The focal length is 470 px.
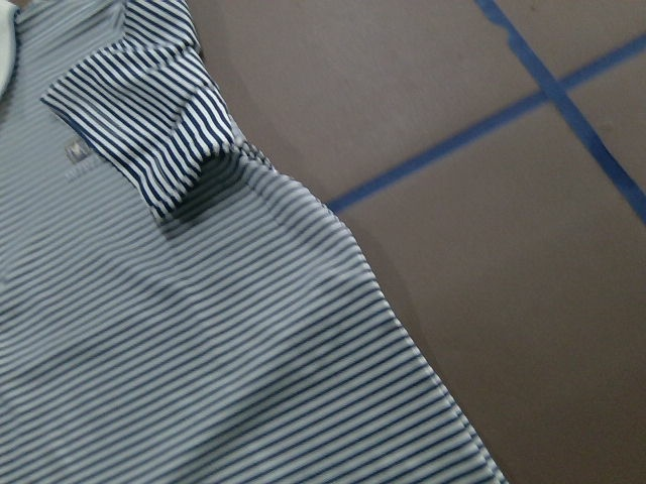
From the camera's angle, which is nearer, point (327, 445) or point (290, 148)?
point (327, 445)

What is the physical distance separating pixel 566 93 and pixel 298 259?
190mm

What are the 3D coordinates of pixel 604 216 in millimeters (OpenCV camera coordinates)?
(155, -13, 258)

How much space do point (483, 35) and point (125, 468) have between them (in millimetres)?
347

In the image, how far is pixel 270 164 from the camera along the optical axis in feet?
1.010

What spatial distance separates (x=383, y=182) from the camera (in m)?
0.290

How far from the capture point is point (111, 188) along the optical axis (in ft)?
1.089

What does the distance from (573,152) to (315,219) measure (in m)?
0.155

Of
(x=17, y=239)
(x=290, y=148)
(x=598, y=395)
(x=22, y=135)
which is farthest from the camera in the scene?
(x=22, y=135)

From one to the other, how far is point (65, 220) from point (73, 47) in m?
0.147

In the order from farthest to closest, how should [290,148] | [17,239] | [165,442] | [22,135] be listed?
[22,135] → [17,239] → [290,148] → [165,442]

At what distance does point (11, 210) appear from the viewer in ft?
1.127

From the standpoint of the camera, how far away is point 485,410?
247mm

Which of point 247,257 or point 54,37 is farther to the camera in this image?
point 54,37

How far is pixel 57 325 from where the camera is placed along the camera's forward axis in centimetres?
31.3

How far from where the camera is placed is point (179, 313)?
0.292 m

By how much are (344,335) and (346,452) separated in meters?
0.062

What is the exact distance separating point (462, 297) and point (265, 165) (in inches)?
5.81

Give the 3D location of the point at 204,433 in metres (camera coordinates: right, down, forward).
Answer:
(-0.070, 0.113, 0.272)

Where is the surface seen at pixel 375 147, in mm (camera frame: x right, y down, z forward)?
(33, -59, 297)

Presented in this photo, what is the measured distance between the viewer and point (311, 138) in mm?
309

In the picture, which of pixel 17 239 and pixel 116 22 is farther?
pixel 116 22

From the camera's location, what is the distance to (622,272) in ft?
0.816
